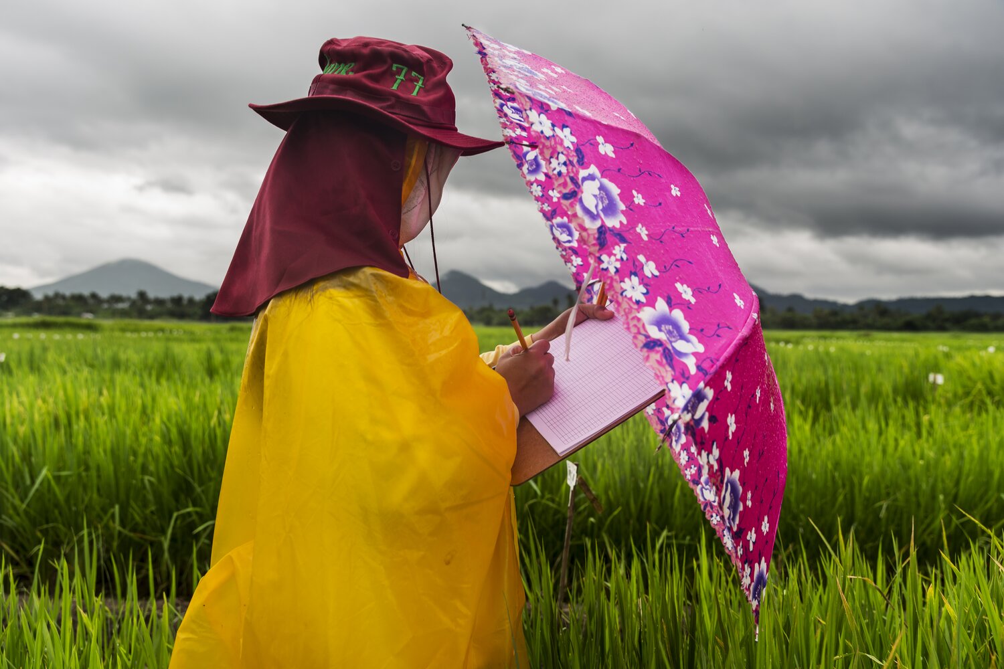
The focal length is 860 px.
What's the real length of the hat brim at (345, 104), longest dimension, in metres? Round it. 0.34 m
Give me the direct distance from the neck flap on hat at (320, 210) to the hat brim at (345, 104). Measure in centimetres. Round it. 14 cm
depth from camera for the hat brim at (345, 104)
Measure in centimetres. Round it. 109 cm
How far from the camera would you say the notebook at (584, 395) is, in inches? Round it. 46 in
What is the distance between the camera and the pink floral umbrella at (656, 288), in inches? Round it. 40 in
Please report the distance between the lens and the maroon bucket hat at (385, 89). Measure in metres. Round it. 1.13 m
